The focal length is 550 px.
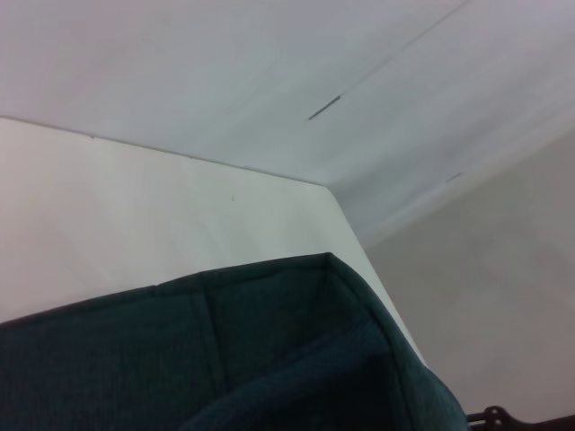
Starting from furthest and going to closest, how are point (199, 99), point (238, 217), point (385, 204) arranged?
point (385, 204) > point (238, 217) > point (199, 99)

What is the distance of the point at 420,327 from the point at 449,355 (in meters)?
0.102

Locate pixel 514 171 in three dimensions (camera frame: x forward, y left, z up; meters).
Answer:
(1.426, -0.601, 0.122)

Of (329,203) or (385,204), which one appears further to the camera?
(385,204)

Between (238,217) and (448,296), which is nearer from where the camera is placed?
(238,217)

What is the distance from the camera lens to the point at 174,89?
0.443m

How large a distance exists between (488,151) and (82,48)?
94.6cm

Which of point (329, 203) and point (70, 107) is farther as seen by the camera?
point (329, 203)

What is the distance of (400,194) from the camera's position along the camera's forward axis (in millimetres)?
1139

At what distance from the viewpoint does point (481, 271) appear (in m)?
1.448

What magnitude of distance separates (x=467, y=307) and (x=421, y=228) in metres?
0.240

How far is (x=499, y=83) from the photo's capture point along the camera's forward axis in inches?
29.97

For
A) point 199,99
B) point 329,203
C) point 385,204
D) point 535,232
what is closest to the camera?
point 199,99

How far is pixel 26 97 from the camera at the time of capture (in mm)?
380

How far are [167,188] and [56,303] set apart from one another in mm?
190

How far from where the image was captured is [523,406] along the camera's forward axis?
1.400 m

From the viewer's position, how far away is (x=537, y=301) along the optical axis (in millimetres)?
1395

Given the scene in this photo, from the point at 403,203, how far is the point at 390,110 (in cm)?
58.3

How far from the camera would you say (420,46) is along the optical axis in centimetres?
55.2

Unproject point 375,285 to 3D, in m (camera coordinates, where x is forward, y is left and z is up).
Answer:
(0.838, -0.144, -0.103)

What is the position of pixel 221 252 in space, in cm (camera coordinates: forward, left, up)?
(53.0, 5.9, -3.4)

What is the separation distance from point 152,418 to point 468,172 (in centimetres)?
107.3

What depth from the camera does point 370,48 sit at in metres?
0.514
